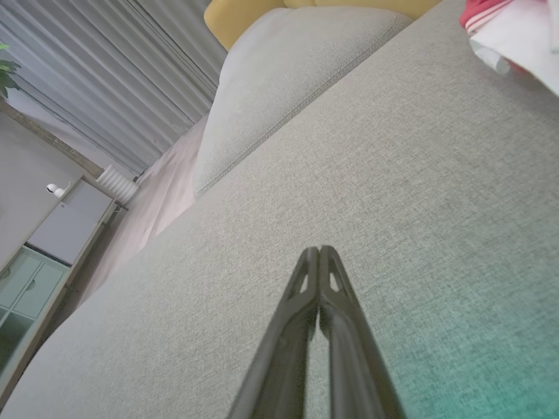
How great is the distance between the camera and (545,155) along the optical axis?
117 millimetres

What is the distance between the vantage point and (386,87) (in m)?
0.247

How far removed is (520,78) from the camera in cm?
15.4

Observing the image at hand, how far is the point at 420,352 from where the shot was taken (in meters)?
0.105

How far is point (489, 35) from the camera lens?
0.475 ft

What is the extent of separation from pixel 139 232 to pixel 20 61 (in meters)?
2.491

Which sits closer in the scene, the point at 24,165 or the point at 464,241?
the point at 464,241

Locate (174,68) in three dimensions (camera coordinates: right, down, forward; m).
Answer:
(-1.086, -1.482, 3.291)

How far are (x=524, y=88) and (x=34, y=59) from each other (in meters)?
4.217

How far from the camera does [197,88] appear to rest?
11.175 feet

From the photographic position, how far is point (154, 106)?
3.497 m

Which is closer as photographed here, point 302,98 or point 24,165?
point 302,98

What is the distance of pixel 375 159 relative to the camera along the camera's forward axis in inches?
7.53

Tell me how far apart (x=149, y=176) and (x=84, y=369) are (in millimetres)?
3344

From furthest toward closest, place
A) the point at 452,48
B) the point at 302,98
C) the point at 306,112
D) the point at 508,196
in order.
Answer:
the point at 302,98
the point at 306,112
the point at 452,48
the point at 508,196

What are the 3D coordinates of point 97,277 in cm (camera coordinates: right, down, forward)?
(-128.0, 48.9, 215.3)

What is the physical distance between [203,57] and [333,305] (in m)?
3.636

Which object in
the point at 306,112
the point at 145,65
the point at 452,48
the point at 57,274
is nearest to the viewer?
the point at 452,48

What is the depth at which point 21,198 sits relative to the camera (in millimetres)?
2531

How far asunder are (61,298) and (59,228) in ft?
1.738

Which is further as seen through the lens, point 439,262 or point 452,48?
point 452,48

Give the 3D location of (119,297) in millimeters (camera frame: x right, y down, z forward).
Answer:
(-197, 110, 373)

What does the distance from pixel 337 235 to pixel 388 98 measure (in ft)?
0.447
